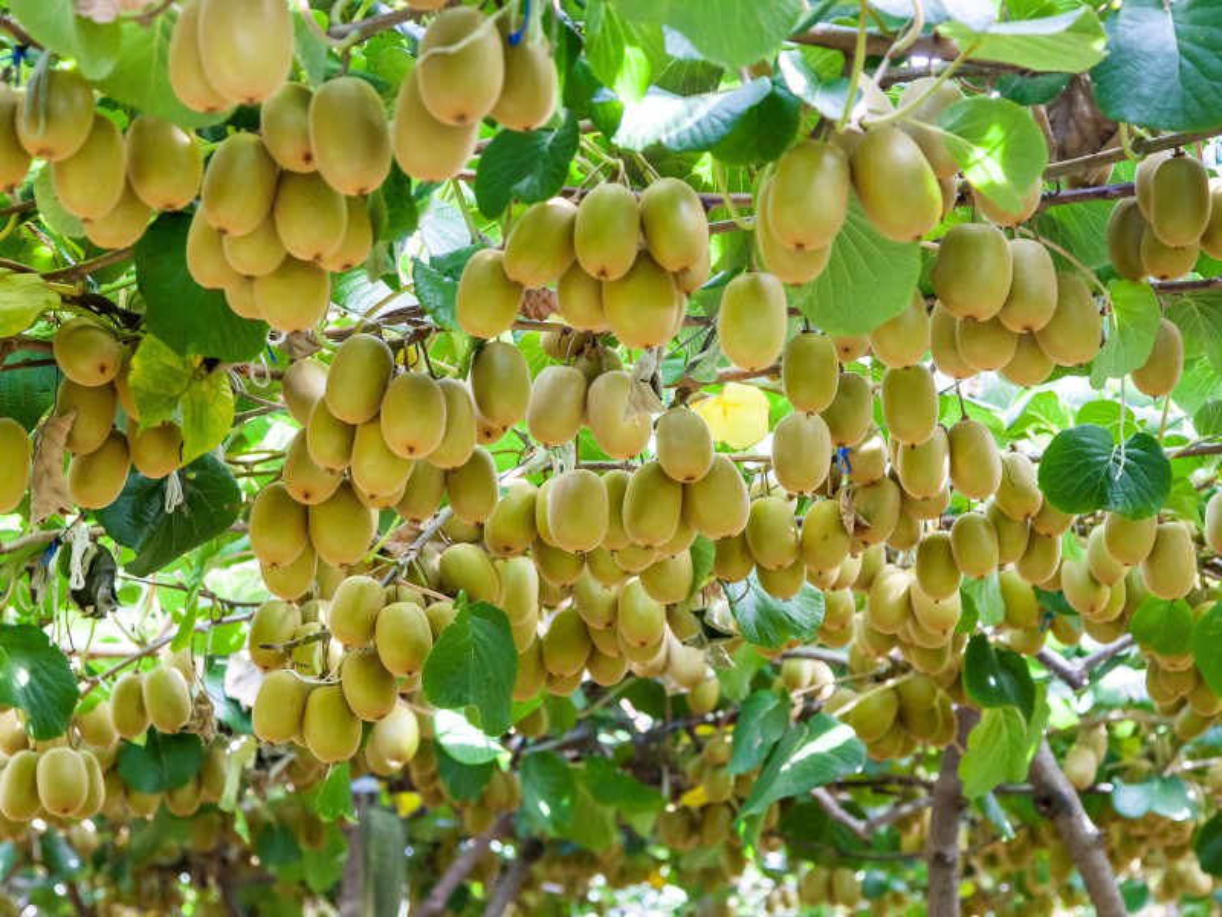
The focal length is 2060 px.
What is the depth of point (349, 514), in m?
1.54
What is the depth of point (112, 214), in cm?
128.6
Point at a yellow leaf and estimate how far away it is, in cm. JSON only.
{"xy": [737, 414], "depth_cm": 188.0}
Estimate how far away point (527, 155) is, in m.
1.37
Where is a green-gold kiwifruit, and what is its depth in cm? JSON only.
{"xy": [350, 135], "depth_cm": 123.2}
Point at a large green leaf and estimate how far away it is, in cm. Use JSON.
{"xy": [177, 524], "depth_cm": 172.6}
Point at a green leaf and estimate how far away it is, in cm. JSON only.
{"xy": [686, 118], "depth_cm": 129.8}
